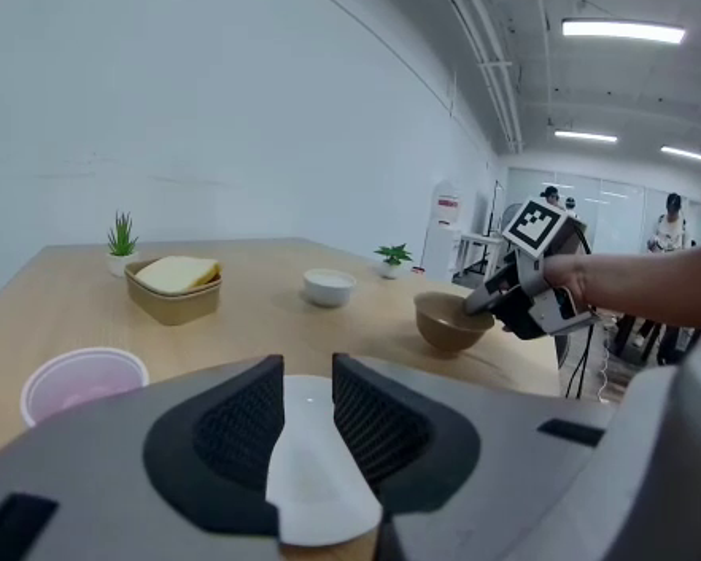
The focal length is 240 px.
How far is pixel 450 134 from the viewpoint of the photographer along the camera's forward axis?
2426 mm

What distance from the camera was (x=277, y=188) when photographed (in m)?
0.981

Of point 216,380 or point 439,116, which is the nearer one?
point 216,380

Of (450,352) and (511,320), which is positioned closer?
(511,320)

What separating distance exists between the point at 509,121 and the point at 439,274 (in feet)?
11.002

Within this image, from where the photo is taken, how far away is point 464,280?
399.3 centimetres

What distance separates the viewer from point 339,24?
3.004 feet

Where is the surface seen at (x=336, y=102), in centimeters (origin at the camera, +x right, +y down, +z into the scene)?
(-4.4, -95.3, 108.0)

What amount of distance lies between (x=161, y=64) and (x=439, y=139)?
247.1cm

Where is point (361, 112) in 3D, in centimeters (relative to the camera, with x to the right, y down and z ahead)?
(10.4, -101.3, 125.3)

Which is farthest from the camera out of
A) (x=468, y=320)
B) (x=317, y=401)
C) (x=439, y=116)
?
(x=439, y=116)

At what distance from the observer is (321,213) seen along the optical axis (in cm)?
124.1

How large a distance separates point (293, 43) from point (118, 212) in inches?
42.18

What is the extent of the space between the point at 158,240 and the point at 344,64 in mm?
1338

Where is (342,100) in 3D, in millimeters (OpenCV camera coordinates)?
(-9, -988, 1111)

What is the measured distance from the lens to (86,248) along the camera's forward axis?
1.434ft

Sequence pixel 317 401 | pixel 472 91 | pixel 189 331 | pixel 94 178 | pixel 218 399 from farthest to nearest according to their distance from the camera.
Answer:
pixel 472 91, pixel 94 178, pixel 189 331, pixel 317 401, pixel 218 399

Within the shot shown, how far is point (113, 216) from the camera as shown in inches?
20.69

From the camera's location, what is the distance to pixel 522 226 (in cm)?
27.7

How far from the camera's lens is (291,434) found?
0.186m

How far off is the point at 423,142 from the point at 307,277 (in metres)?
2.085

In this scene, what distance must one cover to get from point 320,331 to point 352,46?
1.600 meters
